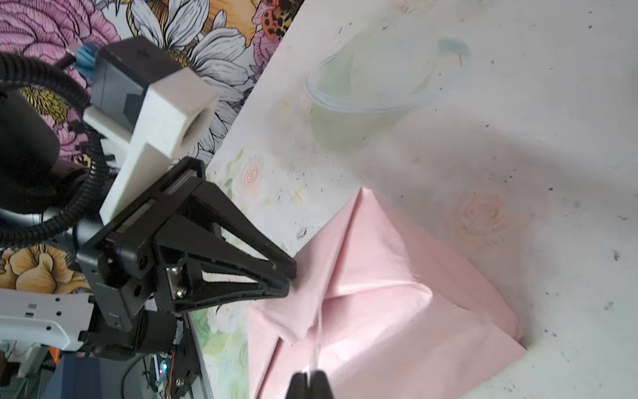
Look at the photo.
<question>Judging from the image, how far is the spot at column 588, row 265 from the spot at column 133, row 260 in centimetres?</question>
<answer>~28.5 centimeters</answer>
<question>Tell me how far into the scene the spot at column 44, row 170 sits, measured from the camera. (Unit: centimetres)</question>
<answer>~18.3 centimeters</answer>
<question>What's the range from the camera to the spot at column 142, row 164 in centimetres?</question>
<answer>~16.1 centimeters</answer>
<question>For the spot at column 12, row 222 and the spot at column 588, row 265, which is farther from the camera?</question>
<answer>the spot at column 588, row 265</answer>
<question>I'd like the distance from the camera to the spot at column 372, row 215. (Unit: centimetres)</question>
<answer>~18.4 centimeters</answer>
<question>Is the spot at column 133, row 260 or is the spot at column 57, row 182 the farther one from the camera?</question>
<answer>the spot at column 57, row 182</answer>
